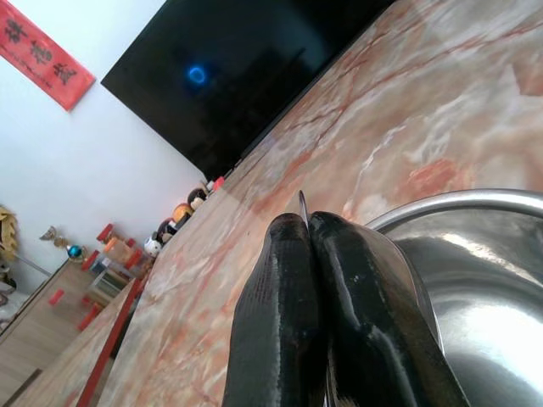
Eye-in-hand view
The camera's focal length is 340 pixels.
Find the distance between the spot at pixel x=429, y=199 and the camera.
A: 28.0 centimeters
B: 18.0 centimeters
B

Does the spot at pixel x=13, y=34 appear deeper in the image than the spot at pixel x=213, y=363?
A: No
B: Yes
B

What's the distance to the spot at pixel x=361, y=149 from the camera position?
A: 39.5 centimeters
B: 21.0 centimeters
A

Please tell me the depth of the spot at pixel x=517, y=154 as seen from the camera.
A: 21.6 centimeters
B: 10.2 centimeters
A

At what distance from the camera does the spot at pixel x=450, y=286 appear?
A: 10.6 centimeters
B: 16.4 centimeters
B

